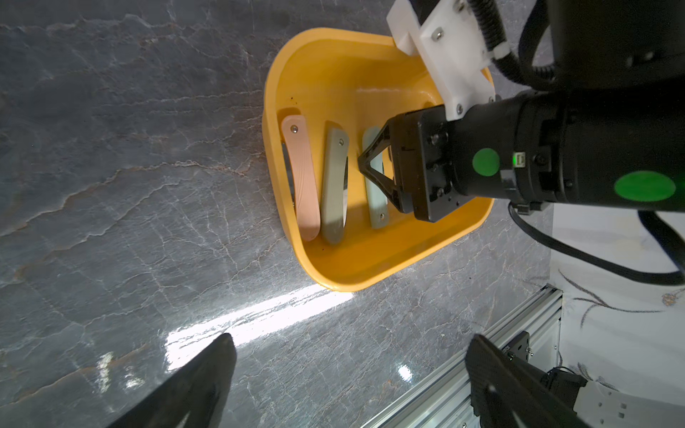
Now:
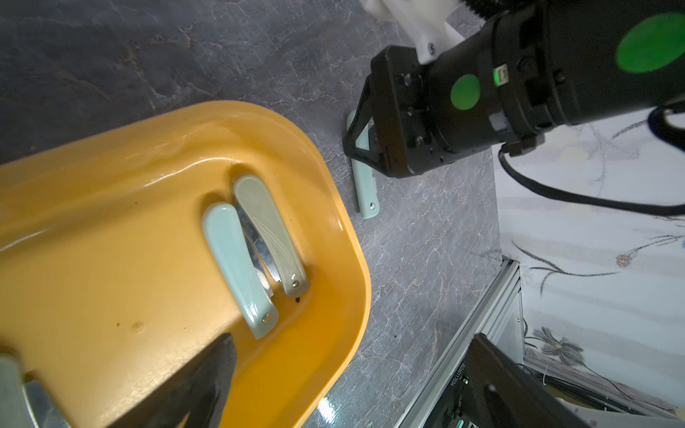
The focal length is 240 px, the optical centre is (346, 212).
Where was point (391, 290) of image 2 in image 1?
[474, 241]
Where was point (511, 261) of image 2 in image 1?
[554, 289]
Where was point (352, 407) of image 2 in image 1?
[435, 312]
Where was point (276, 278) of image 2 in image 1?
hidden
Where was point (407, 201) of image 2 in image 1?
hidden
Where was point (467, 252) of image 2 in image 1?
[525, 251]
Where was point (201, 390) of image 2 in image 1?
on the gripper
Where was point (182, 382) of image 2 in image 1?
on the gripper
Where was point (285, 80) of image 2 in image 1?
hidden
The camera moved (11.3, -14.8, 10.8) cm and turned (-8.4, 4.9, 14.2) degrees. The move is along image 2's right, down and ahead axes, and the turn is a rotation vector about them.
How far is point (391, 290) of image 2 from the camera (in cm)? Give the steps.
In image 1: (474, 241)
Lens distortion: small
With the camera's turn undone = (474, 241) rotated by (8.4, -4.9, -14.2) degrees = (448, 177)
Shift in y = 177 − 290 = -113 px
Pixels from centre = 177 − 212 = -35 px
Depth = (focal length × move down − pixels from centre × move ahead) ÷ shift = (240 × (-14.8) − (-35) × 10.8) ÷ (-113) = (-3552 − (-378)) ÷ (-113) = -3174 ÷ (-113) = 28.1 cm
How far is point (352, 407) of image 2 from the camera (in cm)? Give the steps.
In image 1: (435, 312)
Lens distortion: small, but non-square pixels can throw off triangulation
Depth by eye ≈ 26.0 cm
